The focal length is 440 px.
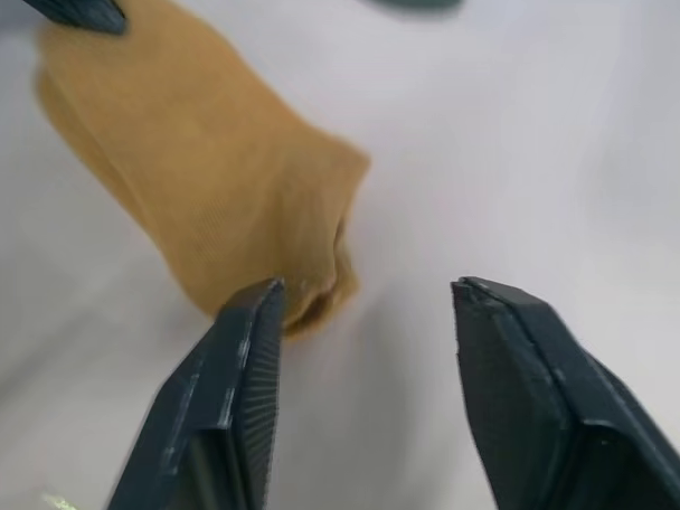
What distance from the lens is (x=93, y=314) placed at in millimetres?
144

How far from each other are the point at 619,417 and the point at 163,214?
0.135m

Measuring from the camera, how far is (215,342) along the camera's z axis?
2.77 inches

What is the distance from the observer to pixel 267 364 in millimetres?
76

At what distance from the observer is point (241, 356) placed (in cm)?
6.7

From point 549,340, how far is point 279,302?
51mm

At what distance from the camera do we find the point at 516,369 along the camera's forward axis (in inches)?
2.59

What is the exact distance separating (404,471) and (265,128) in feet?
0.413

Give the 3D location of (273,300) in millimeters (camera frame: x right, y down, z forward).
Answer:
(-13, 9, 88)

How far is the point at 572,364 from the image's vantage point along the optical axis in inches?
2.51

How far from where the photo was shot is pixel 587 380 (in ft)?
0.204

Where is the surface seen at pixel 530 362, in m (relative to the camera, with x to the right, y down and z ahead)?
(0.028, 0.016, 0.065)

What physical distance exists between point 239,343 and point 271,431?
21mm

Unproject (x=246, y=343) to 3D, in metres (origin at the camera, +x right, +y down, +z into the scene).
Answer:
(-0.015, 0.014, 0.070)

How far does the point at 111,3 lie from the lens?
6.40 inches

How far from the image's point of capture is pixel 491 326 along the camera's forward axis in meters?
0.076
